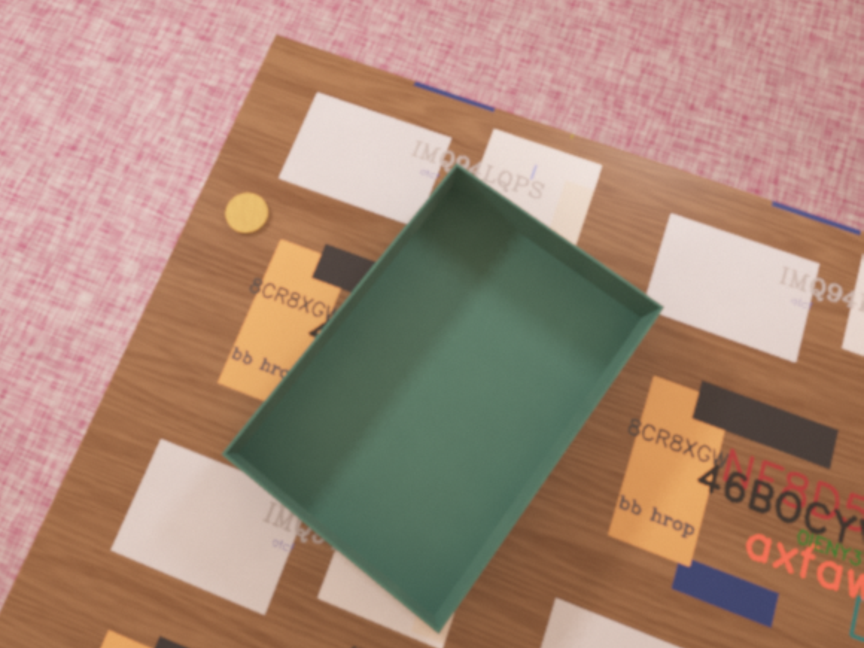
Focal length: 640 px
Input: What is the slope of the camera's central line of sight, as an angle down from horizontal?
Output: ~78°
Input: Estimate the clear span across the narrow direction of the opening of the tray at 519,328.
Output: ~130 millimeters
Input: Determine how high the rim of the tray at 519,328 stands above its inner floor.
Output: ~27 millimeters
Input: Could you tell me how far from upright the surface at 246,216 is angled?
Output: ~90°
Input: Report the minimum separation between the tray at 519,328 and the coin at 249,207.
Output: ~71 millimeters
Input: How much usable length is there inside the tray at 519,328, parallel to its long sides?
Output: ~193 millimeters
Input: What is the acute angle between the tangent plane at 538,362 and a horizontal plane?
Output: ~0°
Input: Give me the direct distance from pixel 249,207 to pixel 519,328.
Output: ~169 millimeters
